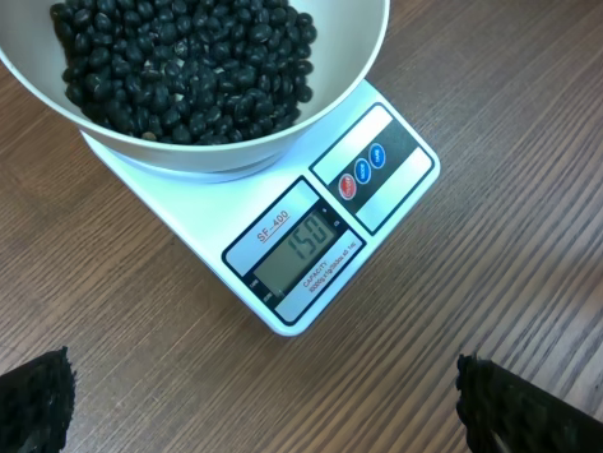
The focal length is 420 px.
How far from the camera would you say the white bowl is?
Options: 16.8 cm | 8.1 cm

16.8 cm

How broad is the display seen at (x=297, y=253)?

2.1 cm

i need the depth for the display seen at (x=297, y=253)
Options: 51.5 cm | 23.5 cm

23.5 cm

